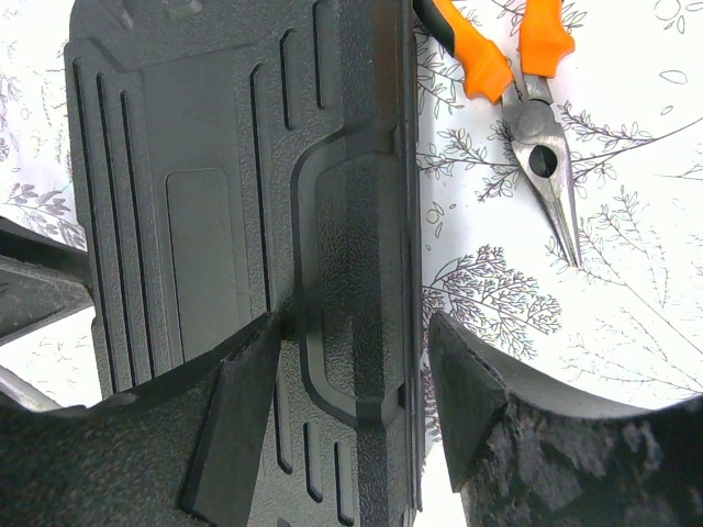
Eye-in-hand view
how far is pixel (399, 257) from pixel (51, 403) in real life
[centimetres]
I'd say 32.3 cm.
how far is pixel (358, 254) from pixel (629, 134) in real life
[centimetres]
I'd say 11.3 cm.
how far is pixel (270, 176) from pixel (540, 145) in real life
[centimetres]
I'd say 10.2 cm.
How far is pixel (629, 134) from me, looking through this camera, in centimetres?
Around 15.8 cm.
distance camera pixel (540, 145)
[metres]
It's roughly 0.163 m from the lens.
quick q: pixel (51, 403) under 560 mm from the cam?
yes
